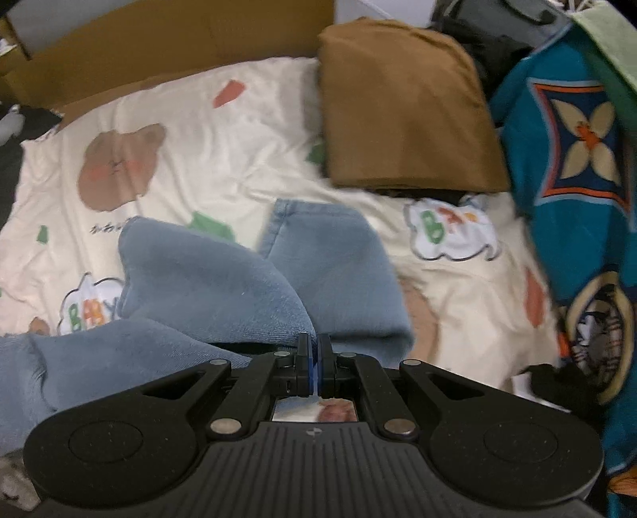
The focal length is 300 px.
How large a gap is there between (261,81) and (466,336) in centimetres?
57.7

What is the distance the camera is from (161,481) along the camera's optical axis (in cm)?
3.8

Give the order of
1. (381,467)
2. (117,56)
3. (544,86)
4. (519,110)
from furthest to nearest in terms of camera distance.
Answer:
1. (117,56)
2. (519,110)
3. (544,86)
4. (381,467)

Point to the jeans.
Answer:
(207, 287)

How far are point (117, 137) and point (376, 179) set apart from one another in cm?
50.2

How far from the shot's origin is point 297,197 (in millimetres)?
412

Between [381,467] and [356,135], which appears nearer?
[381,467]

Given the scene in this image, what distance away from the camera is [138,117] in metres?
0.462

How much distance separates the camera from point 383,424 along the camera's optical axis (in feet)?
0.190

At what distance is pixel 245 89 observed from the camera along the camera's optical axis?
0.487 meters

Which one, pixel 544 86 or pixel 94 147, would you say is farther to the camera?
pixel 94 147

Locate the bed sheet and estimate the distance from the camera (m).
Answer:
(247,132), 0.456 m

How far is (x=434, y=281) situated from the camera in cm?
39.1

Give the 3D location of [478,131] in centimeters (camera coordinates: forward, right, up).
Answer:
(39.2, 25.4, 22.5)

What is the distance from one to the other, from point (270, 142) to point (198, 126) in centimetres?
14.8

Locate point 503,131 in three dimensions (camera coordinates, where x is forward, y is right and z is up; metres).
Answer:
(0.390, 0.308, 0.236)

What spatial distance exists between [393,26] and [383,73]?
159 millimetres

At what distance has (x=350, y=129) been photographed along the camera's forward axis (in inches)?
14.84

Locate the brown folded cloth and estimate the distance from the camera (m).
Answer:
(402, 116), 0.372 m

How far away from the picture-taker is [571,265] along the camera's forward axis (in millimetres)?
316
